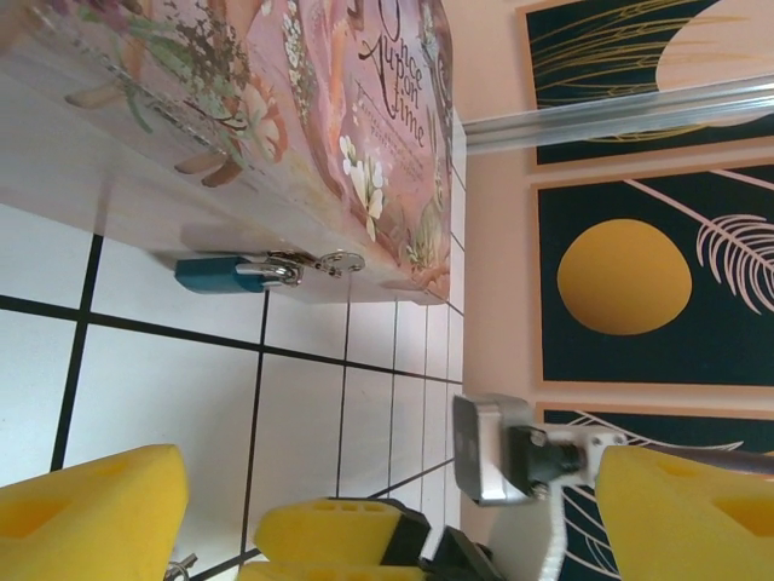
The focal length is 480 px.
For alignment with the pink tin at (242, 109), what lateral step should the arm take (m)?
Left: 0.032 metres.
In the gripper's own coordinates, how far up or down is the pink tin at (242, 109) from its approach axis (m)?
Up: 0.062 metres.
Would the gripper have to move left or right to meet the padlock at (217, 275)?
Left.
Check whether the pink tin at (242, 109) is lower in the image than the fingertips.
No.
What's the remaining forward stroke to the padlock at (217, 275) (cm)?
Roughly 9.2 centimetres.
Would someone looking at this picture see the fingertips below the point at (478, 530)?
No.
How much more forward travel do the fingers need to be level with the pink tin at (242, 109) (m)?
Roughly 0.039 metres.
